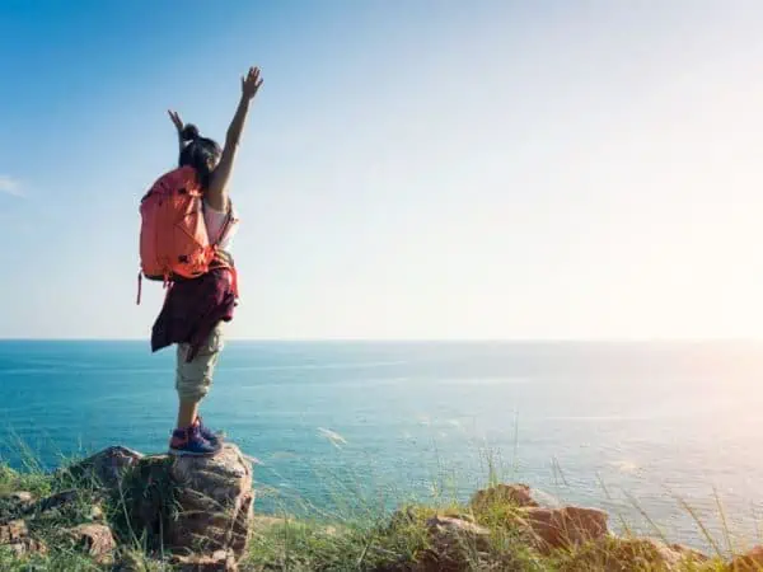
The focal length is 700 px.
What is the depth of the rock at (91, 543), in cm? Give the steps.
Endpoints: (68, 528), (112, 559)
Actual size ≈ 32.9 cm
Size in the image = √((112 - 68)² + (559 - 528)²) = 54 px
Distance = focal length × actual size / size in the image = 700 × 32.9 / 54 = 426.5 cm
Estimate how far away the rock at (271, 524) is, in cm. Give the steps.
Endpoints: (253, 521), (284, 524)
Actual size ≈ 23.8 cm
Size in the image = √((284 - 253)² + (524 - 521)²) = 31 px
Distance = focal length × actual size / size in the image = 700 × 23.8 / 31 = 537.4 cm
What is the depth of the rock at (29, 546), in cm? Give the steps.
Endpoints: (7, 549), (46, 543)
Actual size ≈ 23.3 cm
Size in the image = √((46 - 7)² + (549 - 543)²) = 39 px
Distance = focal length × actual size / size in the image = 700 × 23.3 / 39 = 418.2 cm
